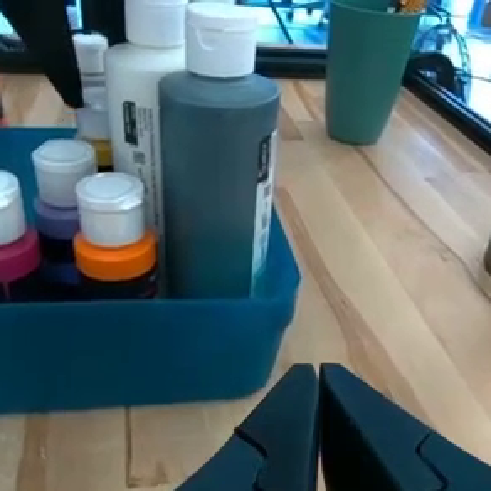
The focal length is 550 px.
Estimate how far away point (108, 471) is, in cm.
23.2
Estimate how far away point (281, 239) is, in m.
0.258
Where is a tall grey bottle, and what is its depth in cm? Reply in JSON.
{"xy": [217, 100], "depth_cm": 20.3}
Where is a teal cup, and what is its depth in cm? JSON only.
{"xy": [370, 32], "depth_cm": 47.3}
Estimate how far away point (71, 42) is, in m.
0.260
